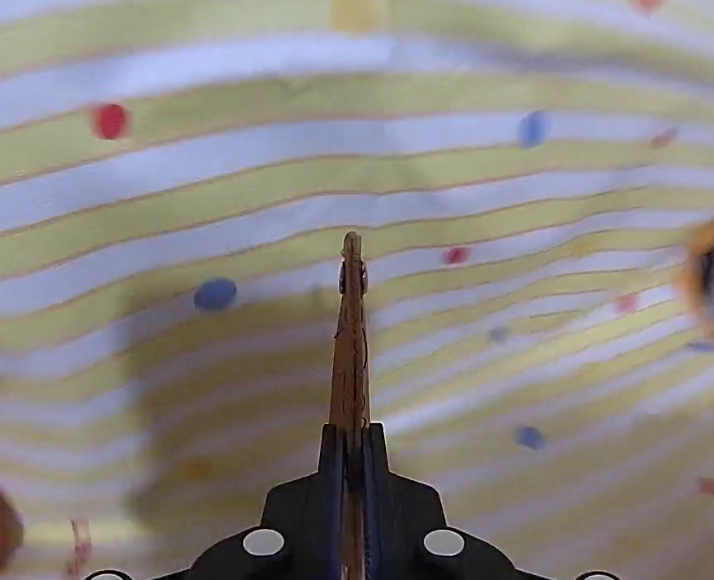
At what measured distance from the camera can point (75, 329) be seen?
0.141 meters

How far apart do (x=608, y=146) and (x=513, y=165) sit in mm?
60

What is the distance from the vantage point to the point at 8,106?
4.04 inches

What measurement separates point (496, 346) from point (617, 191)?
10.4 cm

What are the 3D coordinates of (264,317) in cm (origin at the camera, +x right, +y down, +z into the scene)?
(-3.3, 0.9, 17.7)

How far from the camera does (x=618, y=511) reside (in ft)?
0.670

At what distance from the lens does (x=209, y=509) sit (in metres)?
0.210

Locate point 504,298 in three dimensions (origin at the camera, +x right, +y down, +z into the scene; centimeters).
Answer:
(7.1, 0.4, 23.8)

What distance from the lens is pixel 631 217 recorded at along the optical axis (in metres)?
0.245

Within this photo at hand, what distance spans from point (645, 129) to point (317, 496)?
22.6cm

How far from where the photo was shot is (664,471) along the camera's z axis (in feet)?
0.730

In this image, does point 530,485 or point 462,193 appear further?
point 530,485

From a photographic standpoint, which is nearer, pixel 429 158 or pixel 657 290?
pixel 429 158

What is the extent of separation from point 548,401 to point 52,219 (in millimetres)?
251

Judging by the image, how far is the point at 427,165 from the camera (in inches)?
6.65

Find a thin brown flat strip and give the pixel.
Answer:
(353, 332)

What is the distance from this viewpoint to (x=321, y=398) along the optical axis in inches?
8.65

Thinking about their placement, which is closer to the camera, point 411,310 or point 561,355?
point 411,310
